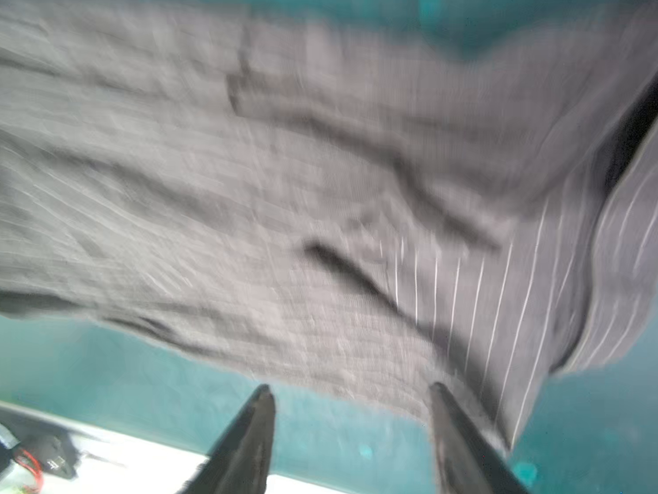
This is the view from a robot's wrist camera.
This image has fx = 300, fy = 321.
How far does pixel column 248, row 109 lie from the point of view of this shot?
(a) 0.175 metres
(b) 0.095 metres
a

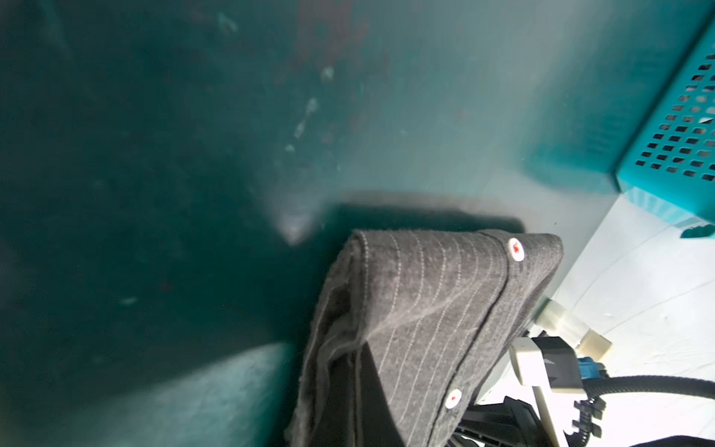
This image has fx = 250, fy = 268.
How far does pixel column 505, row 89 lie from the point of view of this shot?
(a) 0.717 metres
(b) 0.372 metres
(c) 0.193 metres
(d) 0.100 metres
d

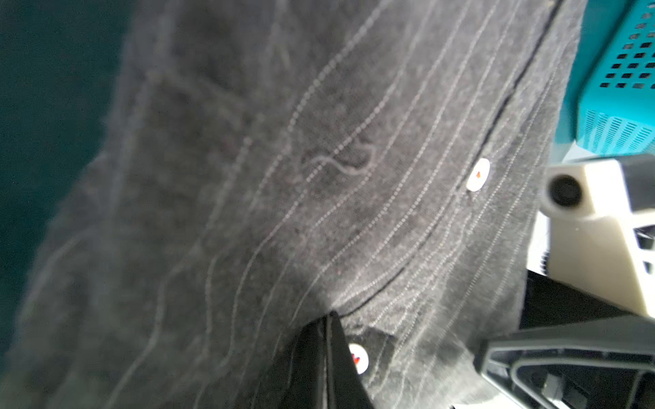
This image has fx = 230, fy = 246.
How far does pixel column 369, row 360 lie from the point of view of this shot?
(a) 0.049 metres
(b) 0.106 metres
b

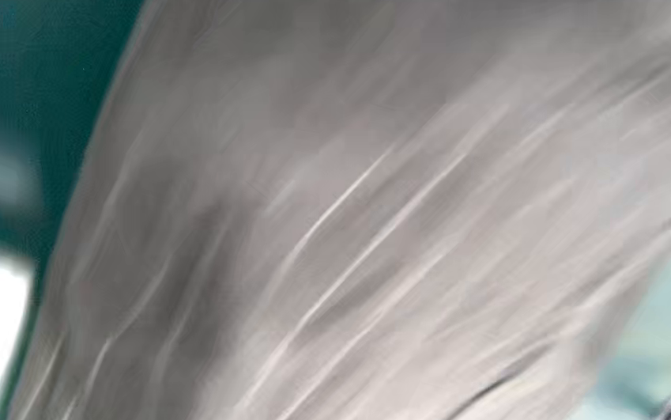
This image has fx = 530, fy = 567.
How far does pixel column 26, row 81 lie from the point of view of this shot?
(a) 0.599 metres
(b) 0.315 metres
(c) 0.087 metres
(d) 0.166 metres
c

